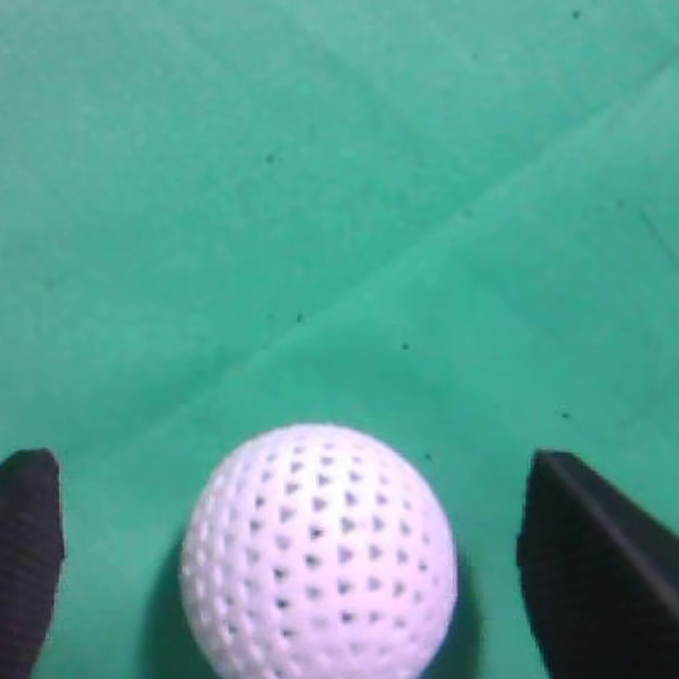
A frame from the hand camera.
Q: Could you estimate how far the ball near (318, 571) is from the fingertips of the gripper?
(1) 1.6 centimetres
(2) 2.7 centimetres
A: (1)
